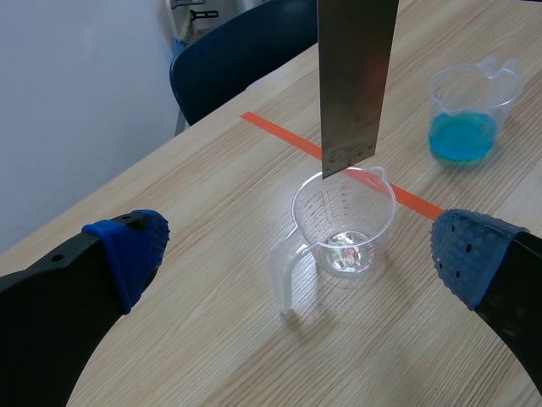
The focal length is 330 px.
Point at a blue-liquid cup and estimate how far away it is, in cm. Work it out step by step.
Pixel: (472, 97)
Opposite edges: (475, 64), (476, 160)
Apparent size = sqrt((476 - 475)^2 + (160 - 64)^2) = 96 px
Real size ≈ 11.3 cm
Distance from the camera = focal length * real size / apparent size = 330 * 11.3 / 96 = 38.8 cm
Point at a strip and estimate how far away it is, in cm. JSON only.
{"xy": [407, 199], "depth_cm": 39.4}
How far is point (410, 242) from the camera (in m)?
0.36
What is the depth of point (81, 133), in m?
1.00
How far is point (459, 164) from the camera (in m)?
0.41
